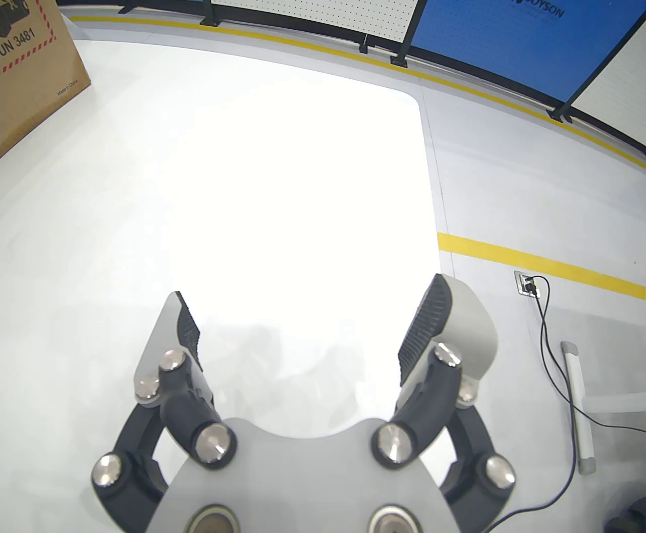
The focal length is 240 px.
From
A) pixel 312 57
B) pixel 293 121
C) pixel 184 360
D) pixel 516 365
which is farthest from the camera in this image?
pixel 312 57

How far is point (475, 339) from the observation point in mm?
80

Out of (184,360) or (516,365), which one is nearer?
(184,360)

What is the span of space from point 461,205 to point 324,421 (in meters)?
1.366

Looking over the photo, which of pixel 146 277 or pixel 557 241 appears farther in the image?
pixel 557 241

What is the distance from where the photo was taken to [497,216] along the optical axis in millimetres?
1247

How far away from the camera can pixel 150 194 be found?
9.56 inches

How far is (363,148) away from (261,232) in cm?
18.3

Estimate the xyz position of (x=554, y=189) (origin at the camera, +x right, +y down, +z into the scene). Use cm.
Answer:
(155.0, -48.1, 145.6)

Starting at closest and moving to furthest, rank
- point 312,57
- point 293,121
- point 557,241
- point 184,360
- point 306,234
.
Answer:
point 184,360 < point 306,234 < point 293,121 < point 557,241 < point 312,57

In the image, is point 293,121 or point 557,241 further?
point 557,241

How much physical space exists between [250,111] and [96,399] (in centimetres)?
34.0

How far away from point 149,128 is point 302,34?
2.243 meters

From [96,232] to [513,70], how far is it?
109.12 inches

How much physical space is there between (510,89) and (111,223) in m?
2.835

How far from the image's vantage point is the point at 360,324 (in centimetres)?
21.2

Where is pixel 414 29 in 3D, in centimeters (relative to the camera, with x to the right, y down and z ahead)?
(73.7, -173.0, 165.5)

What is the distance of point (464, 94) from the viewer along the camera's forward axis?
1816 millimetres

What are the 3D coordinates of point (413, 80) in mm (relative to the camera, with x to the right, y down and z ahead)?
(755, -1399, 1777)

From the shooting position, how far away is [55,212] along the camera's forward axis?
0.220 meters

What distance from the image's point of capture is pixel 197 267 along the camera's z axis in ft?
0.710

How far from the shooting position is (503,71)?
1.760 meters

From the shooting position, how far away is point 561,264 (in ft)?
3.814
